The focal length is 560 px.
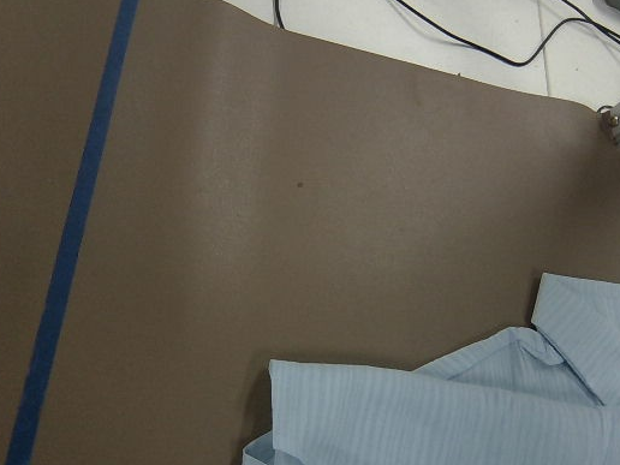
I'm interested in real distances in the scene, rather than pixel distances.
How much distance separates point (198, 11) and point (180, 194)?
0.13 metres

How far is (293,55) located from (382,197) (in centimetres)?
11.5

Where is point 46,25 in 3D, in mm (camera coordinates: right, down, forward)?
(-156, -123, 340)

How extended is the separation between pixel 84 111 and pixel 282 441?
215 mm

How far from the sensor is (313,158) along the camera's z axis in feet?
1.17

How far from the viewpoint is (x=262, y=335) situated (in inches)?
12.06

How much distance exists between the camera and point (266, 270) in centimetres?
32.0

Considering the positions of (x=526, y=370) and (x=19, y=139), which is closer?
(x=19, y=139)

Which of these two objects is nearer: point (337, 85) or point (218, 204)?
point (218, 204)

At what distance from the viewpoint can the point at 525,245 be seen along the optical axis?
0.38 m

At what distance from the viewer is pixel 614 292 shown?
0.38m

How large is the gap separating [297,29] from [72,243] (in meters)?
0.33

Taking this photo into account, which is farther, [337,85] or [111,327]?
[337,85]

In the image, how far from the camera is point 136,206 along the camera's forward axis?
0.31 meters

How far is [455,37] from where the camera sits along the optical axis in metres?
0.59

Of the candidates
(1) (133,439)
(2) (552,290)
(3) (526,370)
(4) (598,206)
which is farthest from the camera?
(4) (598,206)

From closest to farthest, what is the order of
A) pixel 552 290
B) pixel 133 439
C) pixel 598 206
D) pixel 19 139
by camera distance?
pixel 133 439, pixel 19 139, pixel 552 290, pixel 598 206

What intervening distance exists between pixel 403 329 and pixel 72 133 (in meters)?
0.22

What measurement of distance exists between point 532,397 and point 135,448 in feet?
0.75

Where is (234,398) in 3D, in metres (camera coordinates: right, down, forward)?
(-0.039, 0.086, 0.290)

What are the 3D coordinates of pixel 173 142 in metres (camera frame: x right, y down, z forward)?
(-0.080, -0.053, 0.334)

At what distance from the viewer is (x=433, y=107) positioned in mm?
401

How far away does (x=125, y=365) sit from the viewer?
281 mm
